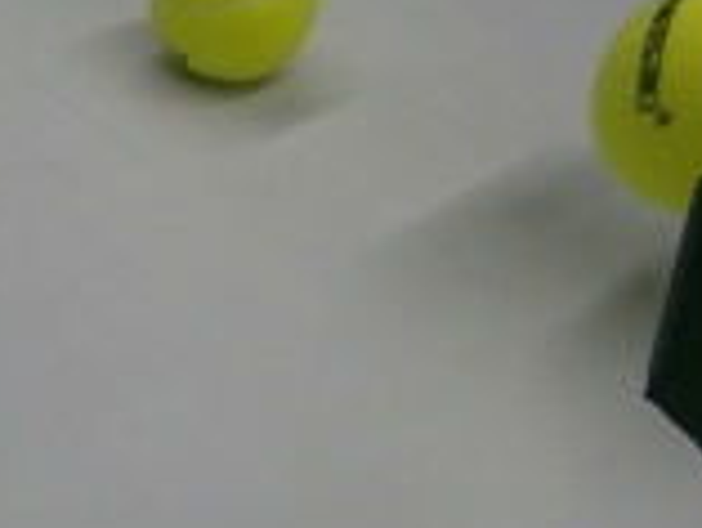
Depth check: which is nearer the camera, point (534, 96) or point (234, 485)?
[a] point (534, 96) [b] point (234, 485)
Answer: b
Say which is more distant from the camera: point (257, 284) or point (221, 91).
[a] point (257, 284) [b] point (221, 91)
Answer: b
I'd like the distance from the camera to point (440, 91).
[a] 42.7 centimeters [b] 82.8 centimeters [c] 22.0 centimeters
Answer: a
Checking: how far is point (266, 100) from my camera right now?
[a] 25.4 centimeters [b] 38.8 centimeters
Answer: b
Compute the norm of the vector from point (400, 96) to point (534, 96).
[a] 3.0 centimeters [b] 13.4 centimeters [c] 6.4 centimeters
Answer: c
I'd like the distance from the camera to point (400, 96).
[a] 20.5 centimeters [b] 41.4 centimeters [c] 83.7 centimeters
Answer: b
